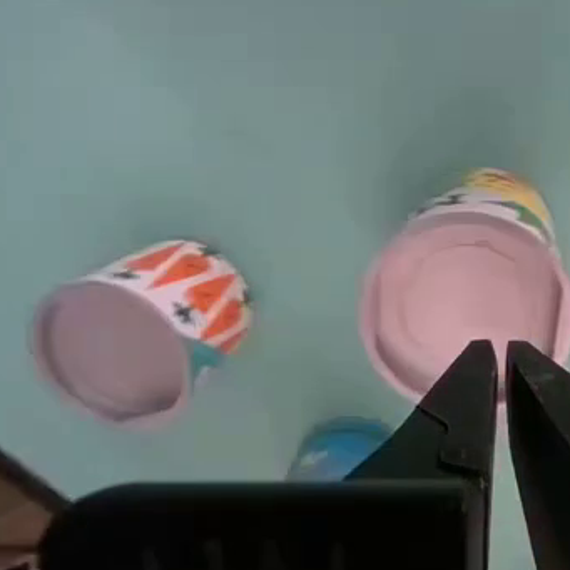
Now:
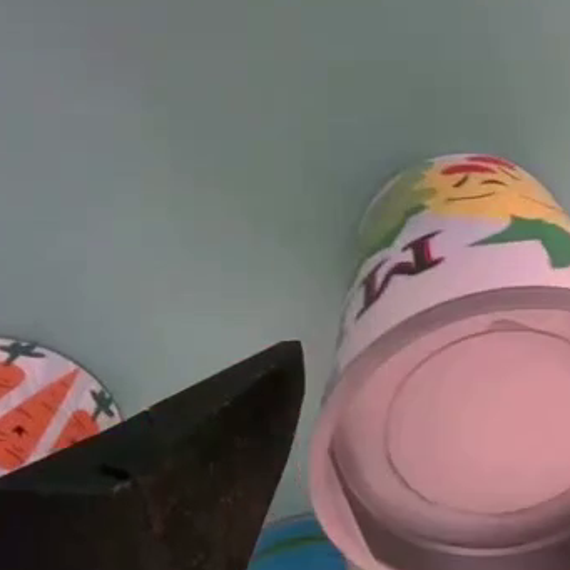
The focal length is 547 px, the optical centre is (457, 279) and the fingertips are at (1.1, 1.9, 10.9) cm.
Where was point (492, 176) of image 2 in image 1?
[509, 183]
